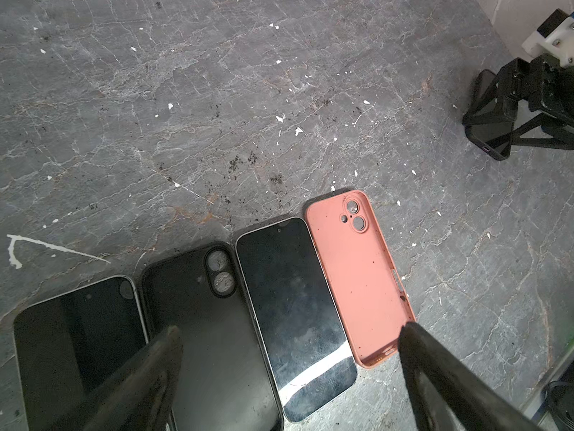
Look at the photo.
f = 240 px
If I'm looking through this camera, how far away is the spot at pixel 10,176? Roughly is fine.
about 19 centimeters
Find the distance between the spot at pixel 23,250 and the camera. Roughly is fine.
about 18 centimeters
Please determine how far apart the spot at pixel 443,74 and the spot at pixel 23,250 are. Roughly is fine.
about 54 centimeters
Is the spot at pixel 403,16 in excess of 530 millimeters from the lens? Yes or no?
no
